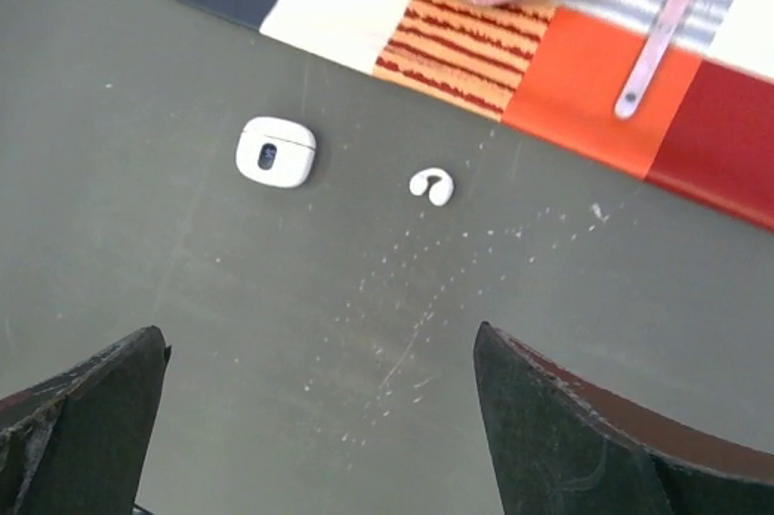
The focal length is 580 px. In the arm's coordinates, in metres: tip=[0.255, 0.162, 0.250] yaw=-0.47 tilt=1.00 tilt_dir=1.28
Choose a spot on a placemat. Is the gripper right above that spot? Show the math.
Placemat: pixel (717, 135)
Where the gripper would land: (421, 326)
Error right in the image ≈ 0.176 m
Error up in the image ≈ 0.113 m
Image right, in the arm's axes = (cos(yaw), sin(yaw)) = (cos(-0.47), sin(-0.47)) = (0.892, -0.453)
Image up, in the arm's axes = (-sin(yaw), cos(yaw)) = (0.453, 0.892)
Move = error right × image right + error up × image up = 0.176 × (0.892, -0.453) + 0.113 × (0.453, 0.892) = (0.208, 0.021) m
Target = tip + move = (0.255, 0.162) + (0.208, 0.021) = (0.463, 0.183) m
Length of the move = √(0.208² + 0.021²) = 0.209 m
Lined up (within 0.02 m)? 0.209 ≥ 0.02, so no
